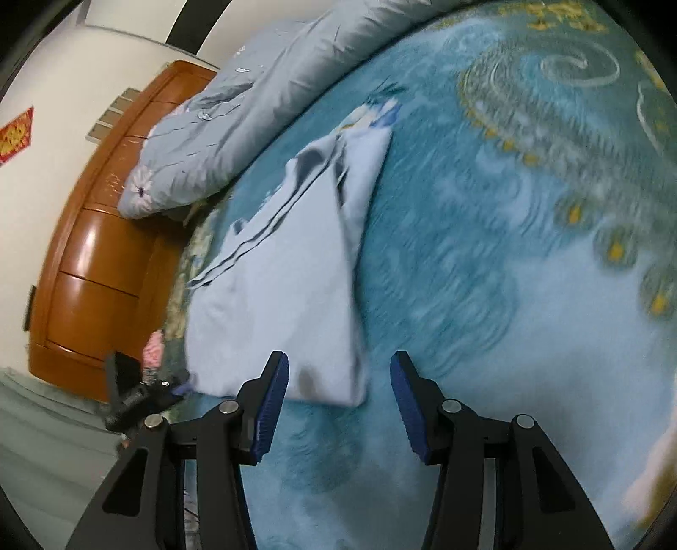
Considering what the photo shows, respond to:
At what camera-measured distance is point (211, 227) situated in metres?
0.58

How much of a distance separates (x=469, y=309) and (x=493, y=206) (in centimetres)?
5.1

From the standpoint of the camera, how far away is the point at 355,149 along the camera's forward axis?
0.18 metres

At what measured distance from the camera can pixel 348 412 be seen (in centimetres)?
13.3

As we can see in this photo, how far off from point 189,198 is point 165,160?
0.17 metres

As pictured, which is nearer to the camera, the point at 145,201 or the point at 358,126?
the point at 358,126

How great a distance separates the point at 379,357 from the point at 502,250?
80 millimetres

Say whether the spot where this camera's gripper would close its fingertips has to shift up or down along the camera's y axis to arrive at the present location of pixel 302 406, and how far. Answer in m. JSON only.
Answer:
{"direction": "down", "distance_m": 0.040}

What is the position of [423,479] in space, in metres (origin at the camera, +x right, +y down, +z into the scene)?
(0.038, 0.084, 0.089)

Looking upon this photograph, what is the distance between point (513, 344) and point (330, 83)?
40.7 centimetres

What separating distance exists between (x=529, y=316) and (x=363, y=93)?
0.28 meters

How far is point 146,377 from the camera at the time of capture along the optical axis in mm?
648

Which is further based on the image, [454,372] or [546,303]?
[454,372]

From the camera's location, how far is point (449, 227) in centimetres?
12.0

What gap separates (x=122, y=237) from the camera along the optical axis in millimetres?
701

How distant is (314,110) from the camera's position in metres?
0.32

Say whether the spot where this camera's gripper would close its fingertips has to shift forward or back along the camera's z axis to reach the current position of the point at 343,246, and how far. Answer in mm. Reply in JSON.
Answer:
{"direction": "forward", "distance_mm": 28}

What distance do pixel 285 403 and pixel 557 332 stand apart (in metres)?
0.17

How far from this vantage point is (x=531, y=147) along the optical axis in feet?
0.29

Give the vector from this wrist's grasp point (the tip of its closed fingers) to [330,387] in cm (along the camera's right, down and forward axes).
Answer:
(-0.6, 1.7, 1.0)

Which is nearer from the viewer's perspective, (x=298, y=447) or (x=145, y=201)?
(x=298, y=447)

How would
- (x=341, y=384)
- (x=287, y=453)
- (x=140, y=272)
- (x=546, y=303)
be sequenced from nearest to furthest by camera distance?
(x=546, y=303) → (x=341, y=384) → (x=287, y=453) → (x=140, y=272)

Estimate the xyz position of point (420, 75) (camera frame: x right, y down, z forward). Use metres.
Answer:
(0.075, -0.197, 0.166)

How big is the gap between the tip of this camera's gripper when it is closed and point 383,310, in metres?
0.04

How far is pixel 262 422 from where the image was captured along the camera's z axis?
0.08 meters

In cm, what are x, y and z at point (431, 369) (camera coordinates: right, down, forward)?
(4.2, 3.5, 10.7)

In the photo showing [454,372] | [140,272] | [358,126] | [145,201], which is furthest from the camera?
[140,272]
